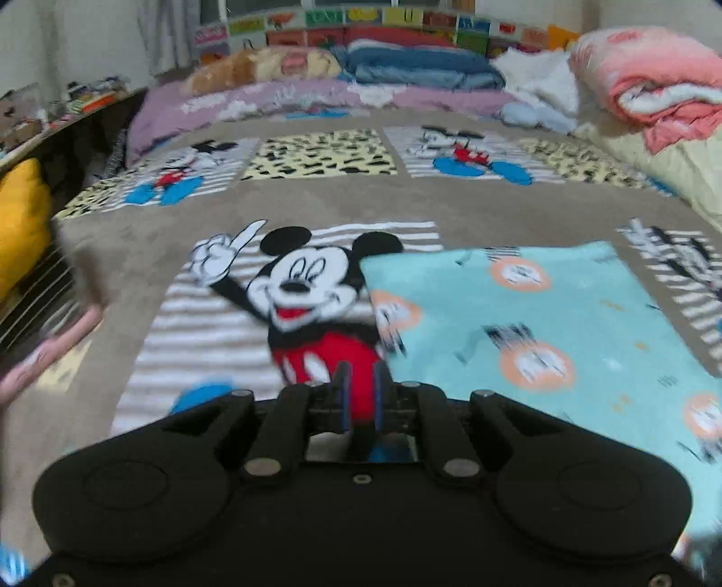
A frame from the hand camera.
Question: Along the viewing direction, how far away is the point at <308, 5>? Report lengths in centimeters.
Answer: 106.5

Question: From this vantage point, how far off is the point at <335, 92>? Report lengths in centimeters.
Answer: 95.7

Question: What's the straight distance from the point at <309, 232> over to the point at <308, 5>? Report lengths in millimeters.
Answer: 1368

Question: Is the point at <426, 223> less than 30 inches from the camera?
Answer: Yes

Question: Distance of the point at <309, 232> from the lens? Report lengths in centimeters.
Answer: 39.5

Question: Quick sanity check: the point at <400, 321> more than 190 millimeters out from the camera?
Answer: Yes

